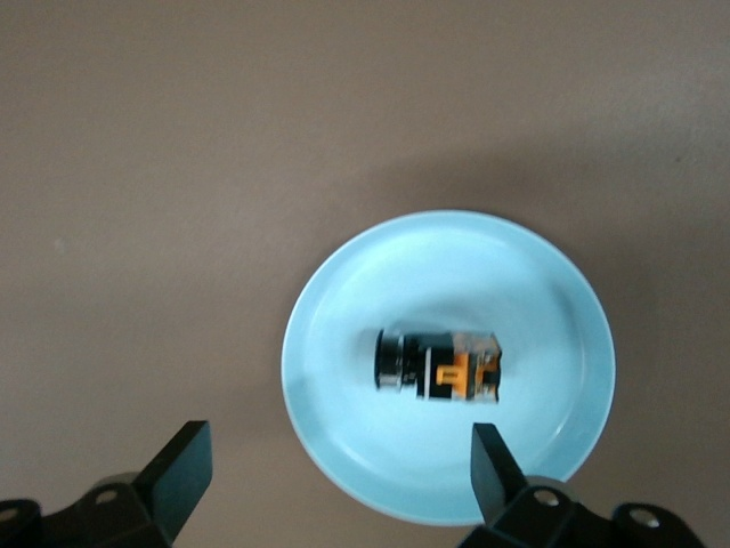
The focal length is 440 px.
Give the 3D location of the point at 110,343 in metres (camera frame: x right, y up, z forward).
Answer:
(-0.169, -0.042, 0.286)

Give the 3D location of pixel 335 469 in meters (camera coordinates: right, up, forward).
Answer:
(-0.020, -0.116, 0.269)

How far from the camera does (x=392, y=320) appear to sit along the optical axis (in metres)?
0.260

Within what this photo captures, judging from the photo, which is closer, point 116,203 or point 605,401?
point 605,401

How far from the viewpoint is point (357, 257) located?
9.84 inches

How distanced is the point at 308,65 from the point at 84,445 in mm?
289

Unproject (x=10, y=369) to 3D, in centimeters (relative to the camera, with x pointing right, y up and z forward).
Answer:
(-24.2, -6.1, 29.7)

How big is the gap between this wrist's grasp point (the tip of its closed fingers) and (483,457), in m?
0.055

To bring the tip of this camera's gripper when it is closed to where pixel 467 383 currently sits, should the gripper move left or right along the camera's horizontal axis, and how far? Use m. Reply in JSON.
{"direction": "right", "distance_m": 0.061}

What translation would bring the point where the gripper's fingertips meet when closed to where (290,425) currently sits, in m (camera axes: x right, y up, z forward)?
(-0.040, -0.032, 0.119)

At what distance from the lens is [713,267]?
0.242 meters

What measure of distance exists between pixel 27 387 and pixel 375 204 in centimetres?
26.7

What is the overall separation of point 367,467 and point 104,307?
19.6 centimetres

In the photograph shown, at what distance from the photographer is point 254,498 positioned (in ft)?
0.966

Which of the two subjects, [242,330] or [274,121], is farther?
[242,330]

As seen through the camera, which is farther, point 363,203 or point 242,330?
point 242,330

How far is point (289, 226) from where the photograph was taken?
26.2 cm

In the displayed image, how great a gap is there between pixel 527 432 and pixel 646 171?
161 mm

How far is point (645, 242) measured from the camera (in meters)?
0.244

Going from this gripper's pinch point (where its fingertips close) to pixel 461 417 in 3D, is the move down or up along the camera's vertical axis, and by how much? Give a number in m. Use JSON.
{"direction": "down", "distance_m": 0.021}

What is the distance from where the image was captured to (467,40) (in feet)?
0.774

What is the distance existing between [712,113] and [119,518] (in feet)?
0.997

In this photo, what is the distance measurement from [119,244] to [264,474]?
17.4 centimetres

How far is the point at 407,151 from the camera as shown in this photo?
0.815 ft

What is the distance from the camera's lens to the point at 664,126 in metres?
0.233
